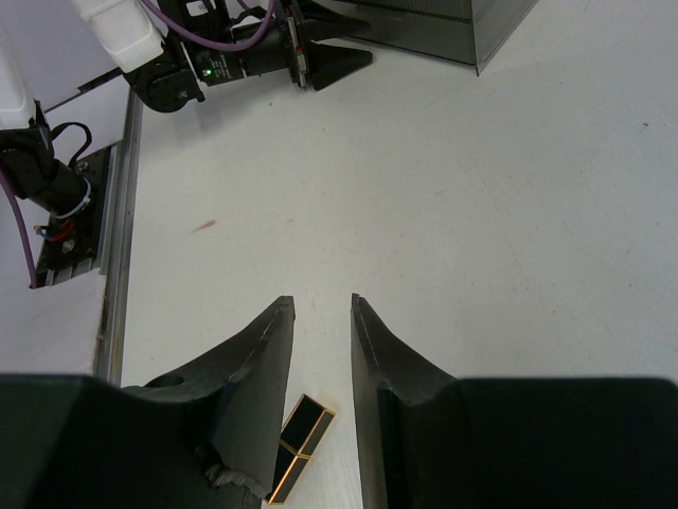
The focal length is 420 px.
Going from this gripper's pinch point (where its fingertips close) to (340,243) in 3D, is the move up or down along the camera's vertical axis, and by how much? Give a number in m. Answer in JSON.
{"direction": "up", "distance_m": 0.033}

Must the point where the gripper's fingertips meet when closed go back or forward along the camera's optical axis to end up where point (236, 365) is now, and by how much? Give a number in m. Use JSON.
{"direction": "back", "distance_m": 0.064}

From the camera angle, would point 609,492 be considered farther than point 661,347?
No

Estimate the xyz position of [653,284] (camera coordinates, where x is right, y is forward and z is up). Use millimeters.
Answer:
(220, 288, -17)

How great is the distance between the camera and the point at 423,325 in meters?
0.331

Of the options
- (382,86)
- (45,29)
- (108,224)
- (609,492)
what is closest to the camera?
(609,492)

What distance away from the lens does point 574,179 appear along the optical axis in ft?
1.136

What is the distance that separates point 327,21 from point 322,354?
0.368 metres

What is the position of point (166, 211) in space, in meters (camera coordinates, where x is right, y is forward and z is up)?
(-0.212, 0.509, 0.061)

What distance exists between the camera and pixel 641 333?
0.276 m

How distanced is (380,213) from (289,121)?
0.649 feet

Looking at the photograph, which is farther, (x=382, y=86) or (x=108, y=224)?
(x=108, y=224)

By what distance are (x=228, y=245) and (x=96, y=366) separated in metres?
0.186

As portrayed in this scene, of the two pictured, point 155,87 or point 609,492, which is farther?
point 155,87

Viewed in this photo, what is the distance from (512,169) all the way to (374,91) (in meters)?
0.198

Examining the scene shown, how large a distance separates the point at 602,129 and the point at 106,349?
52.8 cm

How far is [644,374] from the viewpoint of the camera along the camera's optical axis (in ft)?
0.872

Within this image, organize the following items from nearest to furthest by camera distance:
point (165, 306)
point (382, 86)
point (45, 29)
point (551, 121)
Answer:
point (551, 121) < point (165, 306) < point (382, 86) < point (45, 29)

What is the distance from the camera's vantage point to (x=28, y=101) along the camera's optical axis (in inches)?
17.45

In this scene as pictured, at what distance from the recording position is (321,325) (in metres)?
0.361

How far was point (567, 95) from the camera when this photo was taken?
389mm

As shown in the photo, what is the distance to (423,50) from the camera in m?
0.474

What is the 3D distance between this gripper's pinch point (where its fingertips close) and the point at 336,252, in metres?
0.245

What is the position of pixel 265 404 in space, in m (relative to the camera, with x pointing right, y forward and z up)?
(-0.017, 0.094, -0.032)

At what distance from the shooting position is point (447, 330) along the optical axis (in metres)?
0.322

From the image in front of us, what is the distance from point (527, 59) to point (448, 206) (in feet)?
0.640

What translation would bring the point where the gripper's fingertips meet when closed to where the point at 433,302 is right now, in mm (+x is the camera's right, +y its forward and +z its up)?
(83, 187, -17)
